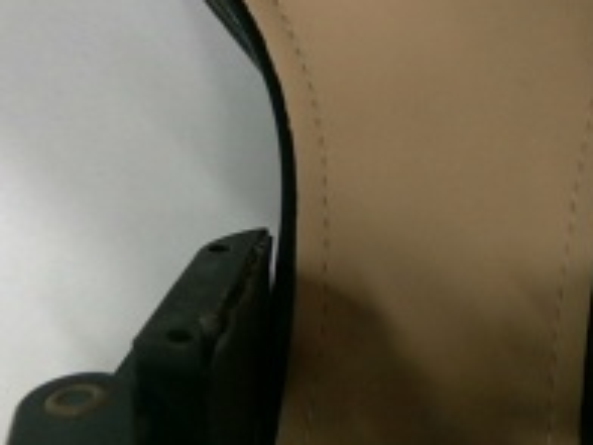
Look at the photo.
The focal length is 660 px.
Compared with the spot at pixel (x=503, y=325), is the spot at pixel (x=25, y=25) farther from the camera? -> Yep
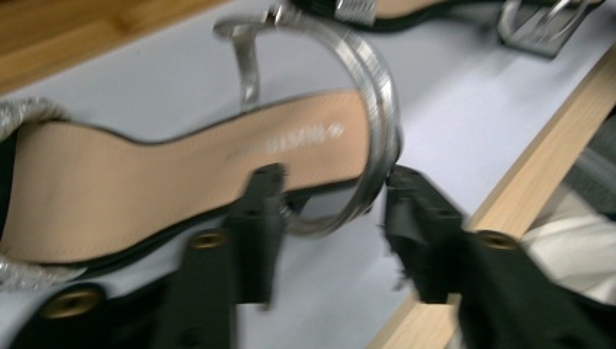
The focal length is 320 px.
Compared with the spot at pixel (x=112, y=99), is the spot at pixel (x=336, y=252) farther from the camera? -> Nope
